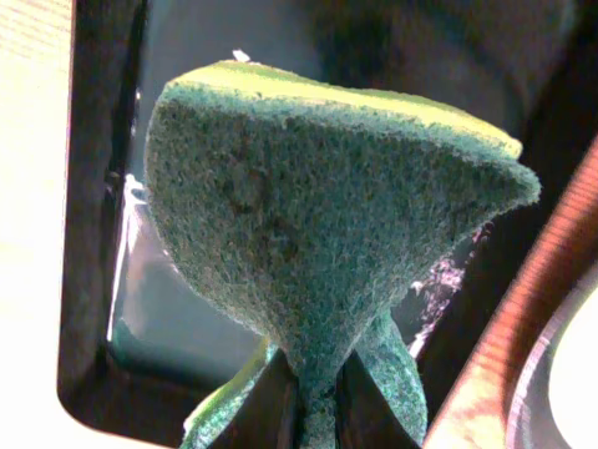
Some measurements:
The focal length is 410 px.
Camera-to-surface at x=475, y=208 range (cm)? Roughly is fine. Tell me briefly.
Roughly 7cm.
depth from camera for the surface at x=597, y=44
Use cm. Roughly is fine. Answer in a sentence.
It's about 15cm away.
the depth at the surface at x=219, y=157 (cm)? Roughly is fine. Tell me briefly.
Close to 7cm.
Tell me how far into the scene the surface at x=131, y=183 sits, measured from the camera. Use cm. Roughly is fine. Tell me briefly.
20cm.
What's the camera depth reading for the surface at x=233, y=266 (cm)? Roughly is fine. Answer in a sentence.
It's roughly 8cm from the lens.
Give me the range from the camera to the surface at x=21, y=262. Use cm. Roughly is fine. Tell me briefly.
About 23cm.
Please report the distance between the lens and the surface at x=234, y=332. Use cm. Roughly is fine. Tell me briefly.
Maybe 23cm.
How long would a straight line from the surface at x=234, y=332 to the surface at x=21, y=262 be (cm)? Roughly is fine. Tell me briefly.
Around 12cm.
